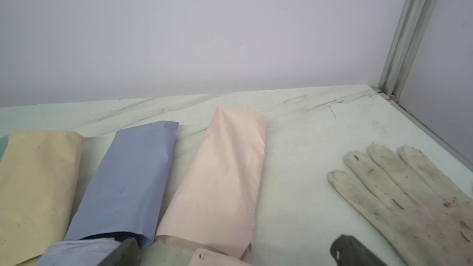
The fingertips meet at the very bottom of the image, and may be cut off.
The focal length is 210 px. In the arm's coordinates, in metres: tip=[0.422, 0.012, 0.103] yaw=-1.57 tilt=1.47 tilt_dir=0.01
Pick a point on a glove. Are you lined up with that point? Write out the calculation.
Glove: at (426, 215)
Where the gripper would land if it went straight down: below the picture
Offset right in the picture ≈ 0.169 m
Offset up in the picture ≈ 0.073 m
Picture right, in the arm's axes = (cos(yaw), sin(yaw)) = (cos(-1.57), sin(-1.57)) = (0.001, -1.000)
Picture up, in the arm's axes = (-sin(yaw), cos(yaw)) = (1.000, 0.001)
Move = offset right * picture right + offset up * picture up = 0.169 * (0.001, -1.000) + 0.073 * (1.000, 0.001) = (0.073, -0.169) m
Goal = tip + move = (0.422, 0.012) + (0.073, -0.169) = (0.495, -0.157) m
Distance to move = sqrt(0.073^2 + (-0.169)^2) = 0.184 m
Lined up (within 0.02 m)? 0.184 >= 0.02, so no
